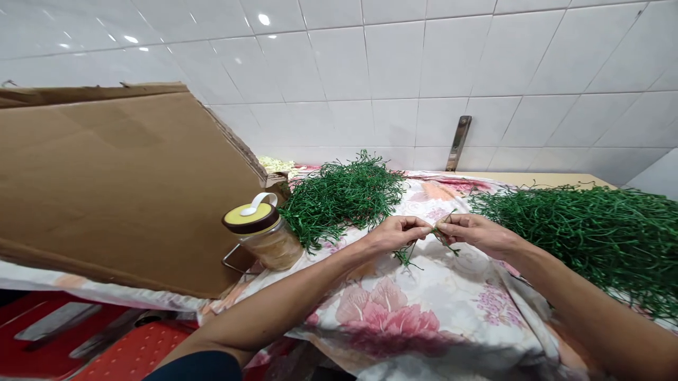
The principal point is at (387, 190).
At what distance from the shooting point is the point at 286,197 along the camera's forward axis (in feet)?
1.499

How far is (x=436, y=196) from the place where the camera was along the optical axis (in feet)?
1.740

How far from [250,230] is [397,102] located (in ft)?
1.876

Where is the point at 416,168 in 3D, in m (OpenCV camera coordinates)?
(0.119, -0.122, 0.713)

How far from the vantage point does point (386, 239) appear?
26.9 centimetres

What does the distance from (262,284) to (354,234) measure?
20.0 cm

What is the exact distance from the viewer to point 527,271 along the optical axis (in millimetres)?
251

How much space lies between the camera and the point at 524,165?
0.665 meters

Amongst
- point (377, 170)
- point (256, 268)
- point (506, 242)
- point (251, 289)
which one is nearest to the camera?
point (506, 242)

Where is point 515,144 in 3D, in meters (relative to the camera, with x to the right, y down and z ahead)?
(0.453, -0.214, 0.607)

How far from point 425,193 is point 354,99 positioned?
0.447 meters

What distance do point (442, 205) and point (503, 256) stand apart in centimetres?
24.0

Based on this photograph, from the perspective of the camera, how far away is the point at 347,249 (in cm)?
27.4

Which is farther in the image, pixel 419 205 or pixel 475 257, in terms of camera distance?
pixel 419 205

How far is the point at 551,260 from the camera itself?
0.235 meters

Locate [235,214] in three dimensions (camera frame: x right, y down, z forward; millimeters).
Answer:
(-219, 46, 246)

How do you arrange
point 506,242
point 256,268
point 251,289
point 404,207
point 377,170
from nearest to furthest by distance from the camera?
point 506,242 < point 251,289 < point 256,268 < point 404,207 < point 377,170

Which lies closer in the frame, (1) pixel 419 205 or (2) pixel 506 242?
(2) pixel 506 242

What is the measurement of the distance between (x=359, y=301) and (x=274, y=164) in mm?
713

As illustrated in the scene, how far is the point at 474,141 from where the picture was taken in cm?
61.6

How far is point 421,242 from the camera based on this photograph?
38.3 cm

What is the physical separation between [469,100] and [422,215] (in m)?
0.471
